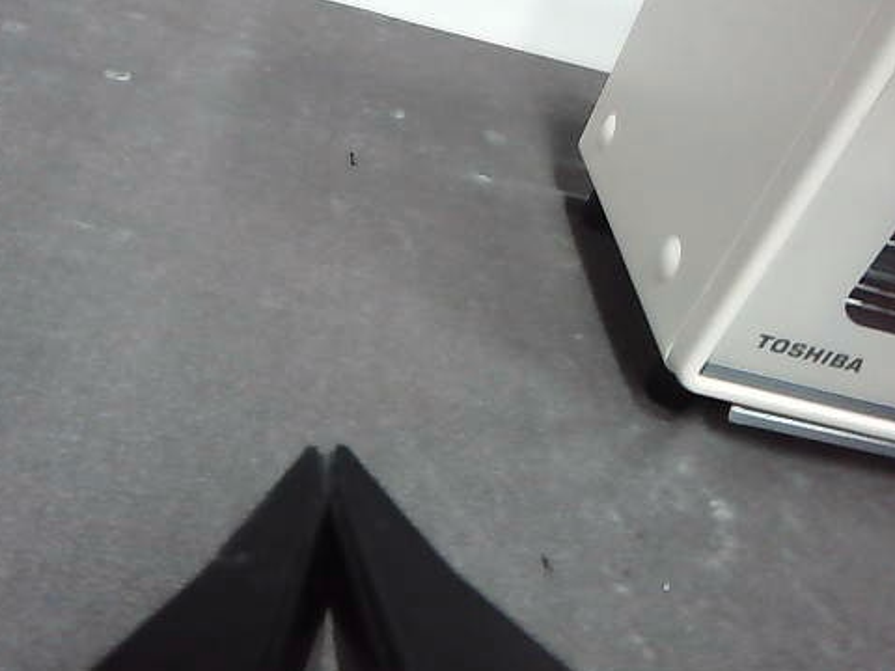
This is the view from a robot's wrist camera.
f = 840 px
How much left-right adjustment before the fingers are lined up with the cream boxy TOSHIBA toaster oven? Reply in plain English.
15.0 cm right, approximately.

remaining end effector advance to the cream boxy TOSHIBA toaster oven? Reply in plain English.
Approx. 19.9 cm.

